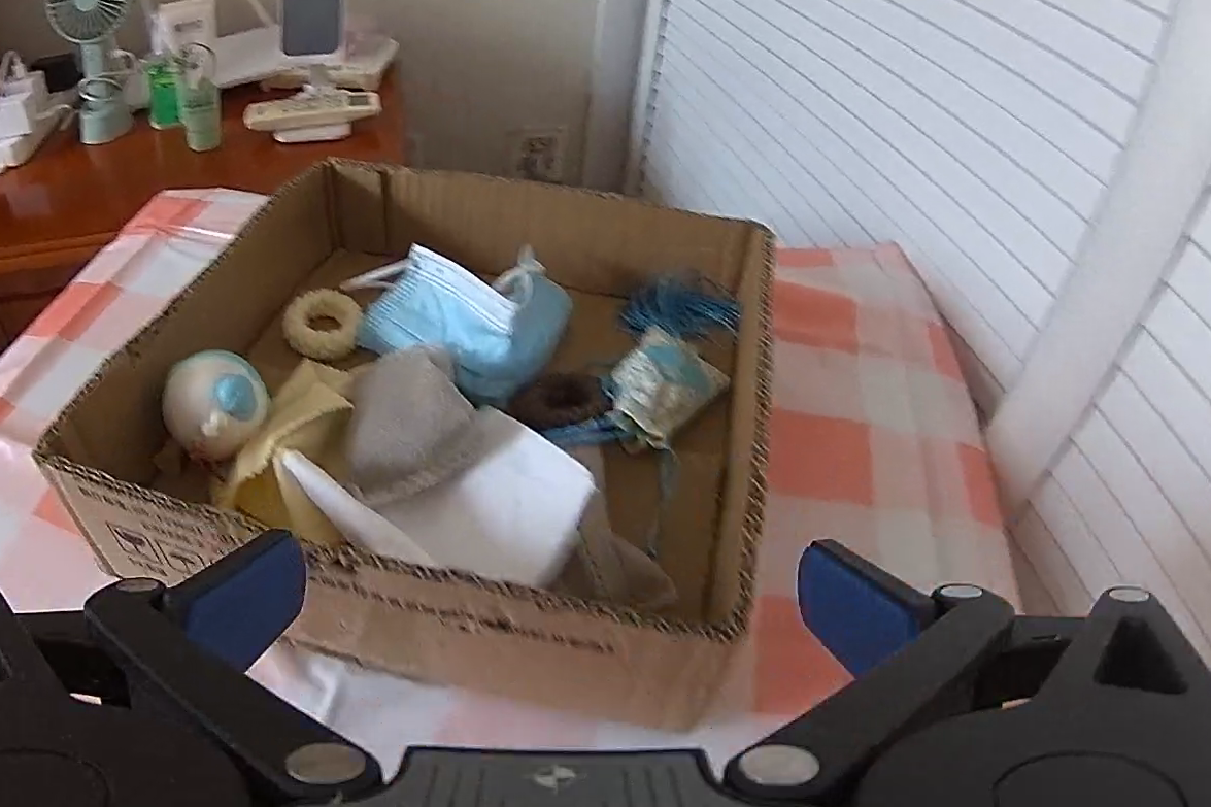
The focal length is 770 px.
Operator: Starting from the middle of the photo, should the arm slide right or left to avoid the round pale toy?
1: left
2: right
Robot: 2
Operator: If the robot clears objects from right to left in the image, which does it pick first, the blue face mask or the round pale toy?
1: the blue face mask
2: the round pale toy
Robot: 1
